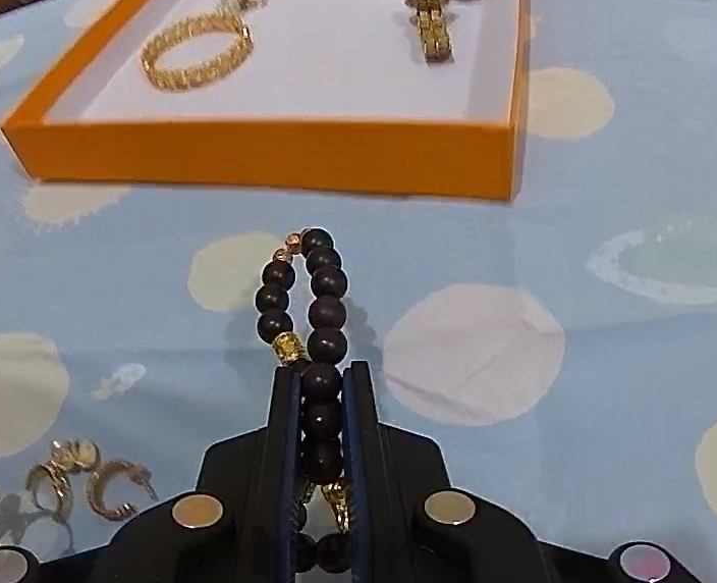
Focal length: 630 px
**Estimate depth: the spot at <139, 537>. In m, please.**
0.074

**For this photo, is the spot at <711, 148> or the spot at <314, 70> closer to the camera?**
spot at <711, 148>

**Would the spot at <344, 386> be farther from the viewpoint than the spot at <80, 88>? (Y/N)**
N

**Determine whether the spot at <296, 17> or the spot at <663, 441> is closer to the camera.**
spot at <663, 441>

